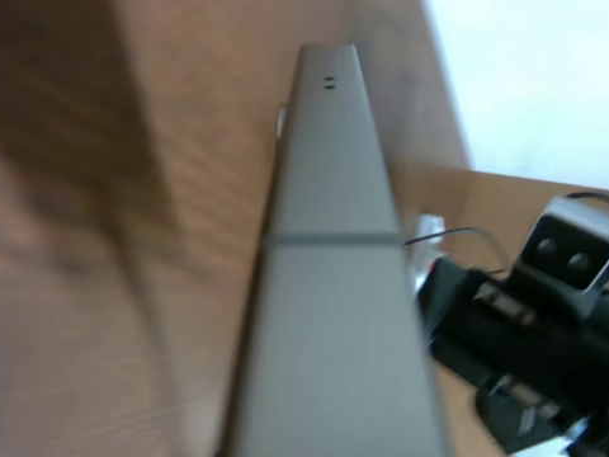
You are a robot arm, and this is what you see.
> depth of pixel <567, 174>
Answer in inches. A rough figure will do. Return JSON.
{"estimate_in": 36}
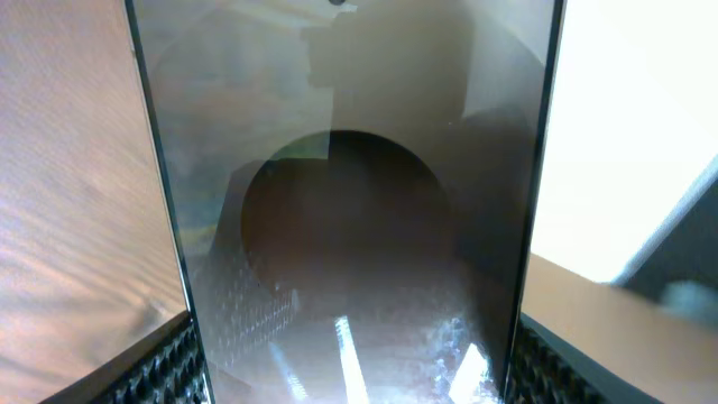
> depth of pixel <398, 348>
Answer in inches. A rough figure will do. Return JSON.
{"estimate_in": 4}
